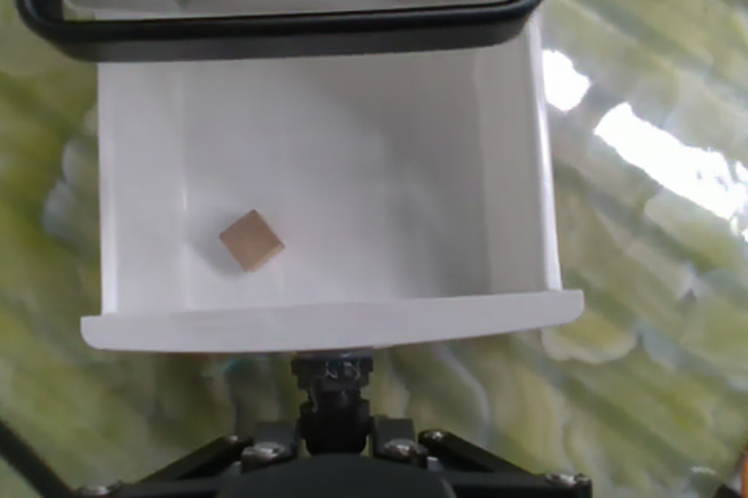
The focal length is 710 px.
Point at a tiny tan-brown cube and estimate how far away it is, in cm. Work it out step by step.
Location: (251, 240)
Edges: (237, 223), (266, 261)
Apparent span = sqrt((266 - 237)^2 + (261 - 223)^2) = 48 px
Physical span ≈ 2.0 cm
Distance from the camera = focal length * physical span / apparent span = 710 * 2.0 / 48 = 29.6 cm
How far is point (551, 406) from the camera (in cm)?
32.0
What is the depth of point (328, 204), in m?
0.294
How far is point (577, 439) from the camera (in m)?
0.318
